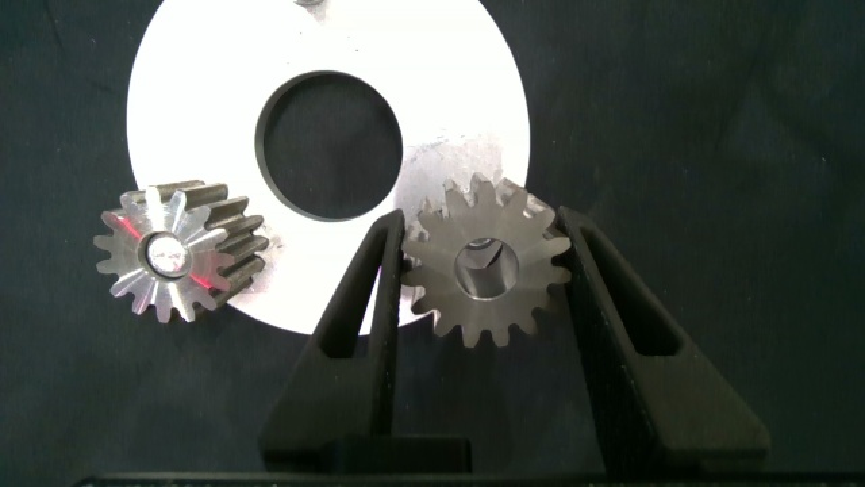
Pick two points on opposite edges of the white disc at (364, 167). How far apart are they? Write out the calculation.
Physical size ~ 13.4 cm
Opposite edges: (133, 167), (527, 167)
Apparent size = 527 - 133 = 394 px
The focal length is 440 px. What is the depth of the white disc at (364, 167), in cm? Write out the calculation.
Depth = focal length * physical size / apparent size = 440 * 13.4 / 394 = 15.0 cm
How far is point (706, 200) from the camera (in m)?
0.158
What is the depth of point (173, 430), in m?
0.180
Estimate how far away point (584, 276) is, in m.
0.094
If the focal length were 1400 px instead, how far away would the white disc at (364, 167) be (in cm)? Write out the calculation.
Depth = focal length * physical size / apparent size = 1400 * 13.4 / 394 = 47.6 cm
